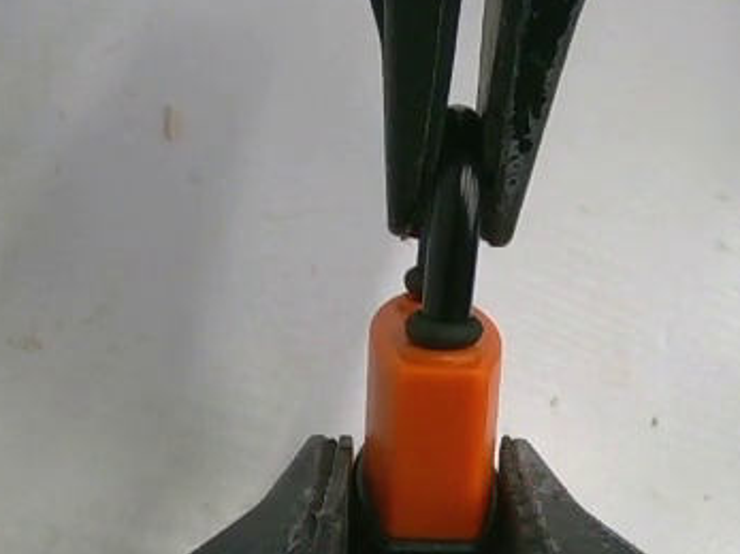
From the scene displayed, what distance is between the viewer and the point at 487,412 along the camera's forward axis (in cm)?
11.4

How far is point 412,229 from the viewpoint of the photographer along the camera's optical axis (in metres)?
0.12

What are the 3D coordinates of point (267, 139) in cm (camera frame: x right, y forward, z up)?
(-2.6, 22.0, 3.5)

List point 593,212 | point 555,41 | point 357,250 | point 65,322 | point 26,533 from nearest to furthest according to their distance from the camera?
point 555,41, point 26,533, point 65,322, point 357,250, point 593,212

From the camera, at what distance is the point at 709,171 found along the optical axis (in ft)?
0.85

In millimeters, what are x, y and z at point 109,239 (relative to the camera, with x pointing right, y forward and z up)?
(-59, 196, 8)

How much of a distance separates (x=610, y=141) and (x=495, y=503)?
0.535ft

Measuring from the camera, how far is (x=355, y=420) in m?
0.19

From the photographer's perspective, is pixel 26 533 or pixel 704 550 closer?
pixel 26 533

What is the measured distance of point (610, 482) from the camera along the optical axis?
20.1cm

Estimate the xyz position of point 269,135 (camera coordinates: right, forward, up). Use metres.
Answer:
(-0.025, 0.221, 0.036)

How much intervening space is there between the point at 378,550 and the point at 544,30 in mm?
72

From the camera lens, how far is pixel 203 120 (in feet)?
0.71

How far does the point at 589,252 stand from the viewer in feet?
0.76

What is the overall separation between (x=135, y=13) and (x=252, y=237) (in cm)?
6.9

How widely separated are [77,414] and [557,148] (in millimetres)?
151

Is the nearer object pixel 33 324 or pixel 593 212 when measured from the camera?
pixel 33 324

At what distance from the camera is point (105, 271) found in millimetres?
192

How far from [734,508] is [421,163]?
0.493ft

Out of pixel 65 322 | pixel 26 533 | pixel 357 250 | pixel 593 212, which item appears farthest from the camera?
pixel 593 212

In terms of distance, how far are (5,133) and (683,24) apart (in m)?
0.22

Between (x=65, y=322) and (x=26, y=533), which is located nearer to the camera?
(x=26, y=533)

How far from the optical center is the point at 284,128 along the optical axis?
0.732 ft
